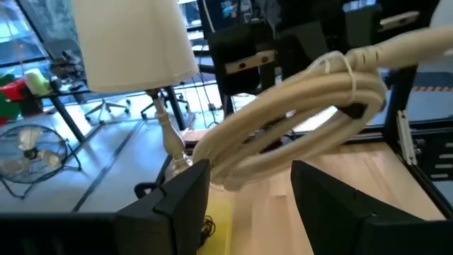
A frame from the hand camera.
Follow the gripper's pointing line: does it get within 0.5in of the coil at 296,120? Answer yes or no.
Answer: No.
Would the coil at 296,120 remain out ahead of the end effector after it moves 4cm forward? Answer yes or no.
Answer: No.
